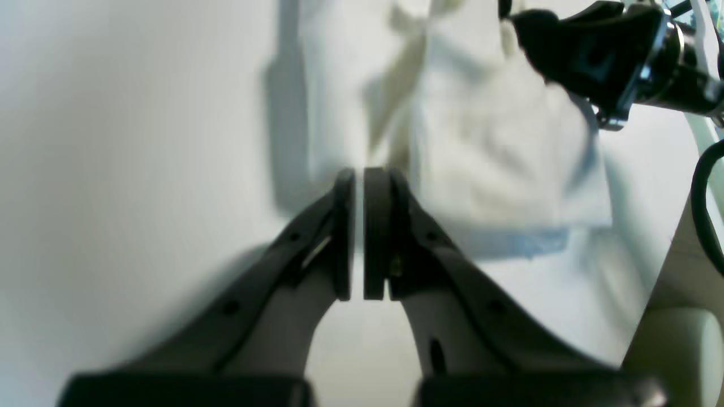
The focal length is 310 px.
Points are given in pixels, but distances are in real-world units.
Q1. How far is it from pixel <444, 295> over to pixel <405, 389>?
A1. 9.6 centimeters

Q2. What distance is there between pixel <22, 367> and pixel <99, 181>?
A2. 6.1 centimeters

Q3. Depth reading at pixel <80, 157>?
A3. 10.7 centimeters

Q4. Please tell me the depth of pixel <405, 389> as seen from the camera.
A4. 14.2 centimeters

